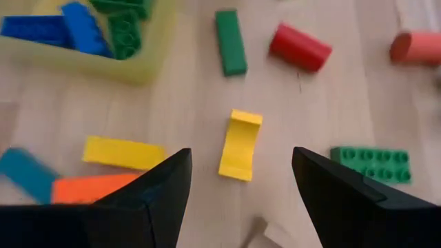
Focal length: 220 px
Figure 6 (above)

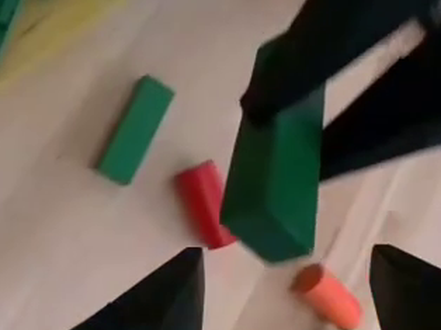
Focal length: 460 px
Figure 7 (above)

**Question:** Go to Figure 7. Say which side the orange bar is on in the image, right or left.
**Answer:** right

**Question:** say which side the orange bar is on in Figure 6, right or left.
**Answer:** right

